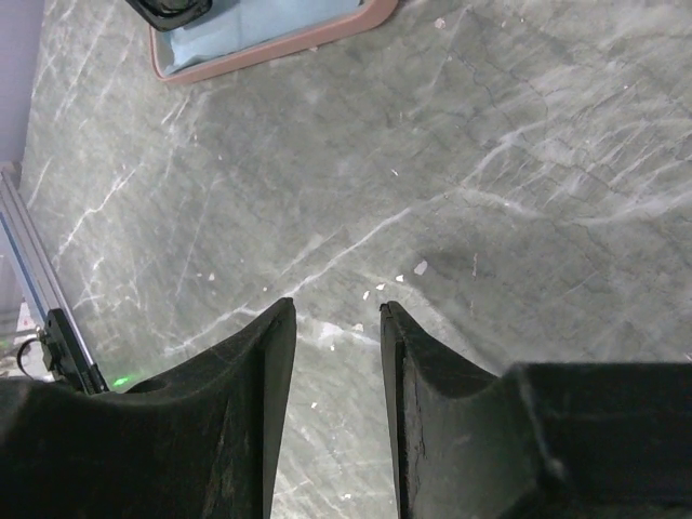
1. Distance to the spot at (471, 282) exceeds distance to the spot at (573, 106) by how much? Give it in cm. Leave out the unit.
2.8
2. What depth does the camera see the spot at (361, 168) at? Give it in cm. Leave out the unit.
18.0
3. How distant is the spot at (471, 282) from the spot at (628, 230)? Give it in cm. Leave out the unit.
5.2
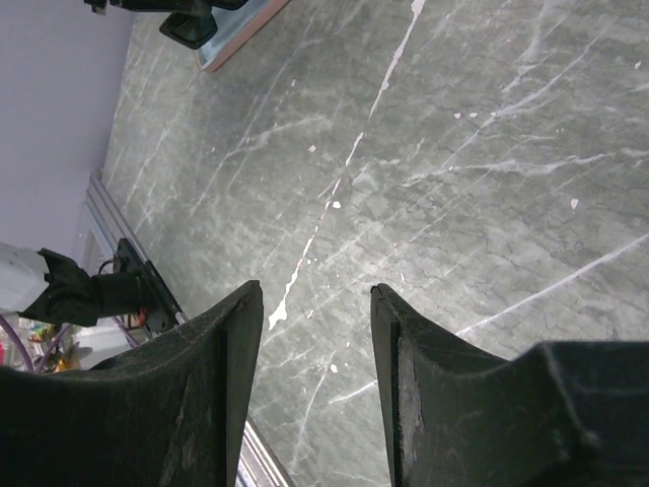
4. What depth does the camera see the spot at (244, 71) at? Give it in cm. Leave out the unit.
42.6
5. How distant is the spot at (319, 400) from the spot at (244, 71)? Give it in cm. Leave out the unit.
34.3
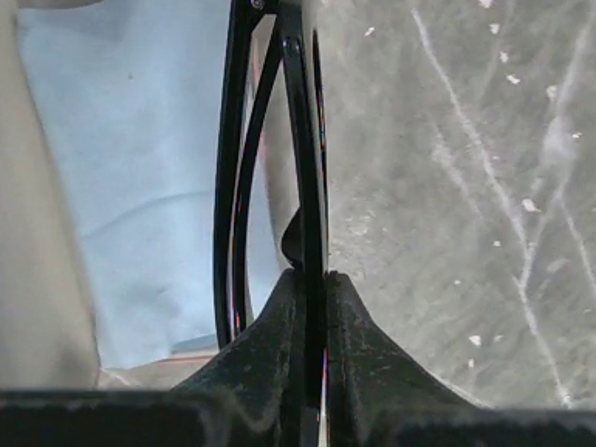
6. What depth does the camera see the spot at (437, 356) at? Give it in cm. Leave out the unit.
26.9
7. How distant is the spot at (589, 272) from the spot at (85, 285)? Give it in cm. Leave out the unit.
20.6
